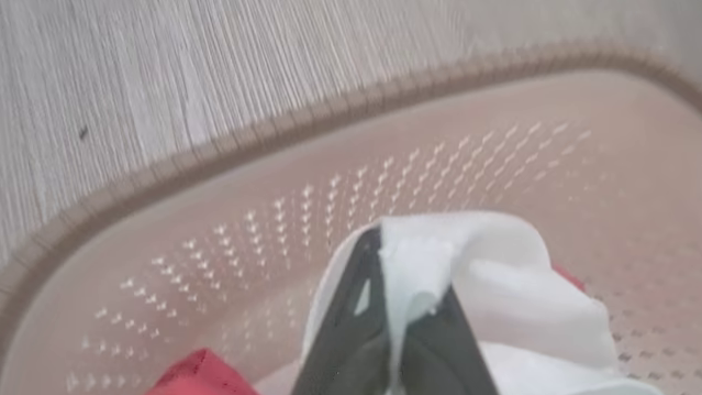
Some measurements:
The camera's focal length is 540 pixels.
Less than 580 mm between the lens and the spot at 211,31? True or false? true
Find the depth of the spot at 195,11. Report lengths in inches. 15.0 in
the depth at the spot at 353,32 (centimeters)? 39.4 cm
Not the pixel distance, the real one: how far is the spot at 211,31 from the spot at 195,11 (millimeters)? 19 mm
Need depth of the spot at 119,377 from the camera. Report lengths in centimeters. 22.9 cm
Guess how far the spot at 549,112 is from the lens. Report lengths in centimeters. 23.3 cm
